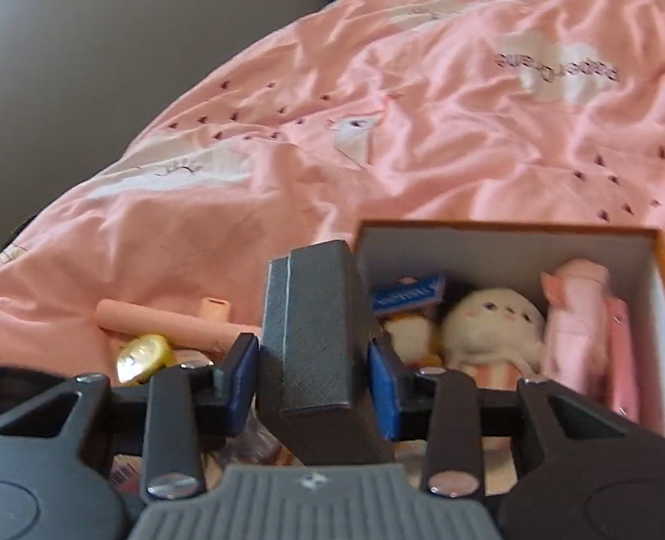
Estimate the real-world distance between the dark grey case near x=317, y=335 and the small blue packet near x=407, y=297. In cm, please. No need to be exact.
21 cm.
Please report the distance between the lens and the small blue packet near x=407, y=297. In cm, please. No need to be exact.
34 cm.
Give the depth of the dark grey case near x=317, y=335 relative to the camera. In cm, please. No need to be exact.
13 cm.
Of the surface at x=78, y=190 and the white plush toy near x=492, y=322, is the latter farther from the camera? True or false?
False.
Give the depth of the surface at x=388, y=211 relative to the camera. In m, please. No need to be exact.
0.44 m.
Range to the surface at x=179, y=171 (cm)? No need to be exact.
51 cm.
